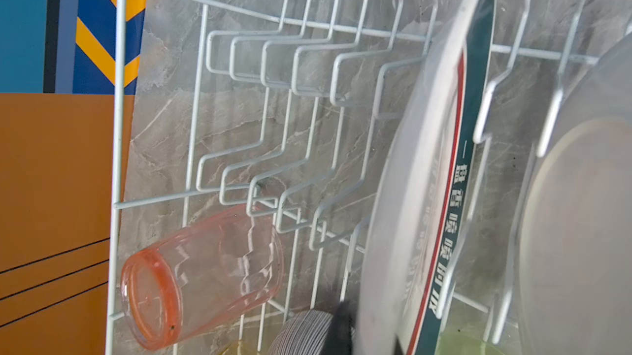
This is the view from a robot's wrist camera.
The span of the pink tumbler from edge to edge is 7.1 centimeters.
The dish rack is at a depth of 26.9 centimeters.
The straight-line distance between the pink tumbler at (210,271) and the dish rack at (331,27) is 19.3 centimeters.
